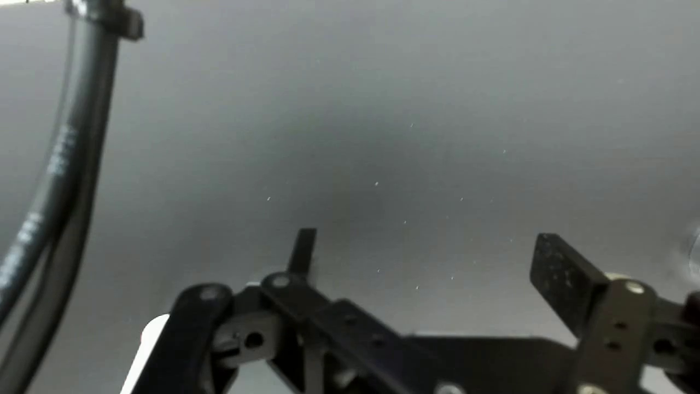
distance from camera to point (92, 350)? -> Its depth is about 51.9cm.
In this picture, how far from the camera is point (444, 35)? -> It's roughly 39.6cm from the lens.
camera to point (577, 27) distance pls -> Point (577, 27) sits about 40.1cm away.
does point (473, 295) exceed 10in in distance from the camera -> yes
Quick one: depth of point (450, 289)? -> The depth is 51.4cm.
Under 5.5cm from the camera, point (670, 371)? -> no
